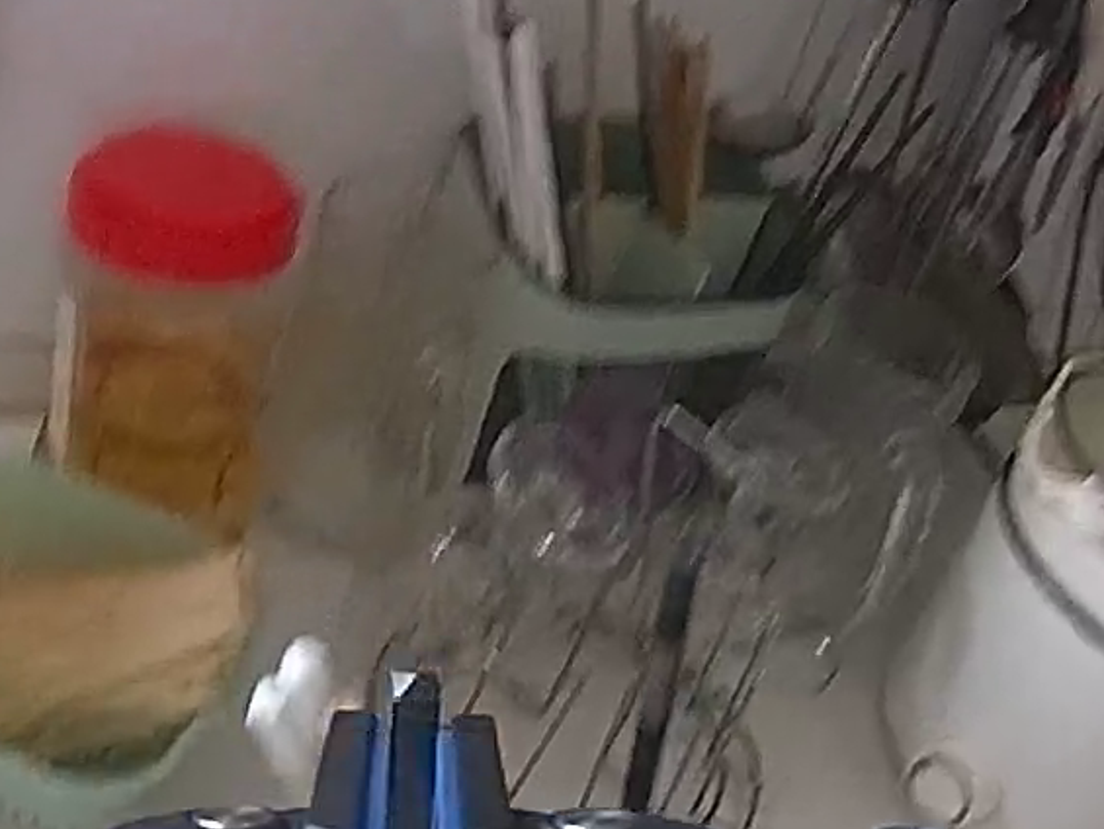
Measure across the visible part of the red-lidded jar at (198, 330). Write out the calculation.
Actual span: about 8.7 cm
Opposite edges: (63, 309), (274, 343)
Apparent span = sqrt((274 - 63)^2 + (343 - 309)^2) = 214 px
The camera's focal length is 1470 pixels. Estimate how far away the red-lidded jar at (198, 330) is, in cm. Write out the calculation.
Distance from the camera = focal length * actual span / apparent span = 1470 * 8.7 / 214 = 59.8 cm
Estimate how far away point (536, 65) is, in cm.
55.2
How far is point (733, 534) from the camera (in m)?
0.60
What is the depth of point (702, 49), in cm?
59.5
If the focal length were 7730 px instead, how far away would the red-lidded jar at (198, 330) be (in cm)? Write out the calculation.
Distance from the camera = focal length * actual span / apparent span = 7730 * 8.7 / 214 = 314.3 cm
